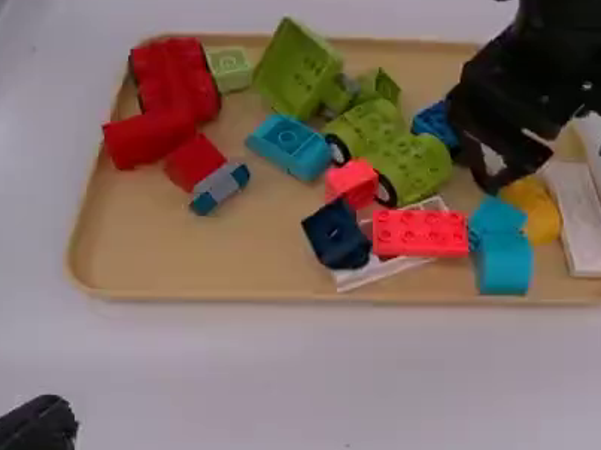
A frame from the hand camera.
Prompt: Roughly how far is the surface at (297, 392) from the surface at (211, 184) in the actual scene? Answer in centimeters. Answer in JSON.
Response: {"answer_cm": 15.7}

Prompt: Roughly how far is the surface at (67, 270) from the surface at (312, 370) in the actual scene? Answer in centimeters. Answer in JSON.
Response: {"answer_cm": 17.0}

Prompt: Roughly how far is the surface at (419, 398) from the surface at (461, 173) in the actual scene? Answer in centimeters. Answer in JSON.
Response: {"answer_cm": 18.3}

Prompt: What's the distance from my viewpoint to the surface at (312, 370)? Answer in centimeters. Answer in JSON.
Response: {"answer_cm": 36.2}

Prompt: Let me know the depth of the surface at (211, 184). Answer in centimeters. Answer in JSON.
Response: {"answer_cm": 41.8}

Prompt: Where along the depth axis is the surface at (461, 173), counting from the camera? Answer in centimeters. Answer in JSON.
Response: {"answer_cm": 44.8}

